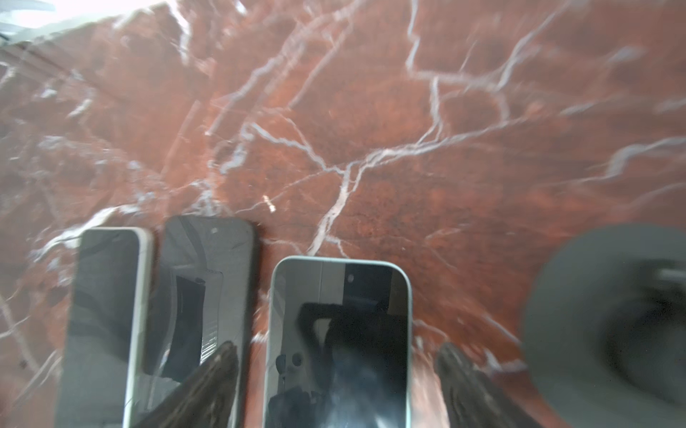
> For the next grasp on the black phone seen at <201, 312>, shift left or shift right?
Left!
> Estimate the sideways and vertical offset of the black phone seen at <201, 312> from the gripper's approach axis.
You'd move 7.7 cm left and 2.5 cm down.
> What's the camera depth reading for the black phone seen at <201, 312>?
It's about 14.3 cm away.
